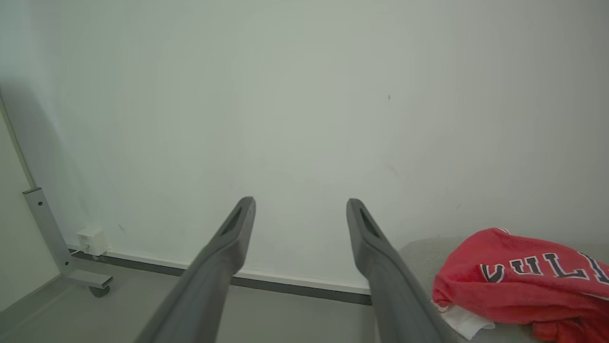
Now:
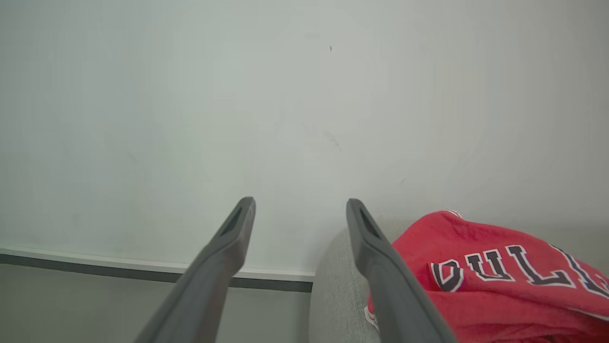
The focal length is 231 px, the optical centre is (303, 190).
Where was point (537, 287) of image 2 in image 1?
[559, 279]
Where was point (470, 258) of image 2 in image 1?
[513, 262]
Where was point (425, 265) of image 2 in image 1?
[476, 265]
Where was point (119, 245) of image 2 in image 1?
hidden
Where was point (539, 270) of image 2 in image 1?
[565, 269]
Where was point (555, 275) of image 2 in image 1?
[576, 272]
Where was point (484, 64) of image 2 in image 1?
[530, 97]
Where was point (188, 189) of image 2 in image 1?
[273, 211]
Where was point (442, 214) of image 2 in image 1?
[493, 231]
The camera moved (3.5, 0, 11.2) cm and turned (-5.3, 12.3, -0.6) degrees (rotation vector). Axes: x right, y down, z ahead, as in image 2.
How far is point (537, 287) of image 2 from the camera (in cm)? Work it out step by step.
Match in image 1: (559, 279)
Lens distortion: too large to triangulate
Estimated depth ≈ 14.7 cm
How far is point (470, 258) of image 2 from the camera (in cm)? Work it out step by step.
Match in image 1: (513, 262)
Lens distortion: too large to triangulate
Estimated depth ≈ 20.5 cm
